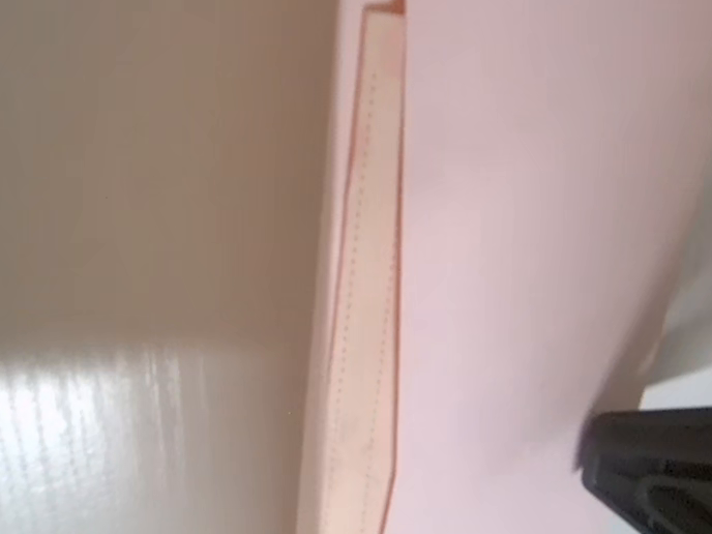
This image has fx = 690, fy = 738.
Please identify which of the spot at pixel column 21, row 98 and the spot at pixel column 298, row 408 is nearest the camera.
spot at pixel column 21, row 98

What distance is the spot at pixel column 26, row 267 from the camera at, in cm? Digits only.
10.3

Say the depth of the spot at pixel column 483, row 498. Measure in cm. Digits only.
16.7

